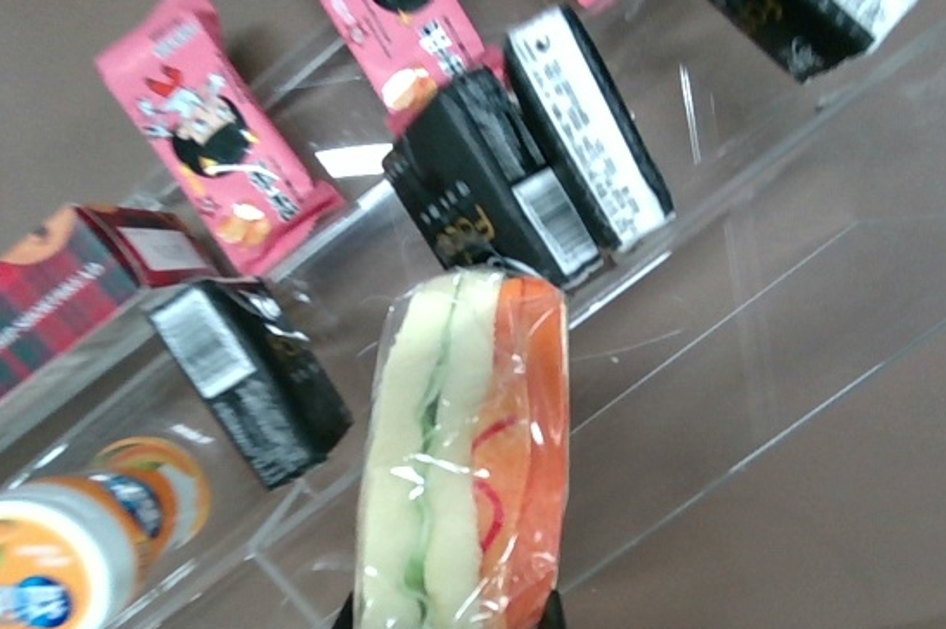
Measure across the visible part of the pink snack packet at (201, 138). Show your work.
Actual size ≈ 4.8 cm
Endpoints: (164, 163), (257, 102)
Apparent size = sqrt((257 - 164)^2 + (163 - 102)^2) = 111 px
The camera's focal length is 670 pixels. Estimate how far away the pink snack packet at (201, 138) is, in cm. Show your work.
Depth = focal length * actual size / apparent size = 670 * 4.8 / 111 = 29.0 cm
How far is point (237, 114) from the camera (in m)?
0.278
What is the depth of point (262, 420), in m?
0.223
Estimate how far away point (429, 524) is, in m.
0.146
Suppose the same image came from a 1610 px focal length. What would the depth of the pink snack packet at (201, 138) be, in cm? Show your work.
Depth = focal length * actual size / apparent size = 1610 * 4.8 / 111 = 69.6 cm
